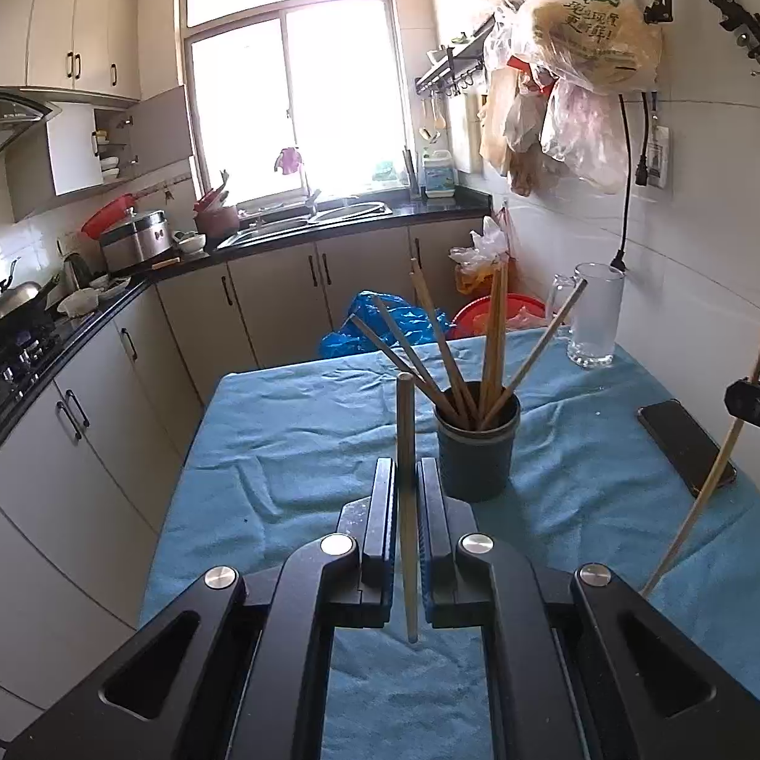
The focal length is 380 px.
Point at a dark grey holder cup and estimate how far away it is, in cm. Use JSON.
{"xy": [476, 454], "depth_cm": 33.4}
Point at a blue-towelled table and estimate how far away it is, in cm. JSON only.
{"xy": [287, 454], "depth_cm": 45.7}
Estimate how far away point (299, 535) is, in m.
0.35
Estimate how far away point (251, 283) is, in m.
1.41
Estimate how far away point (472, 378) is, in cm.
56.6
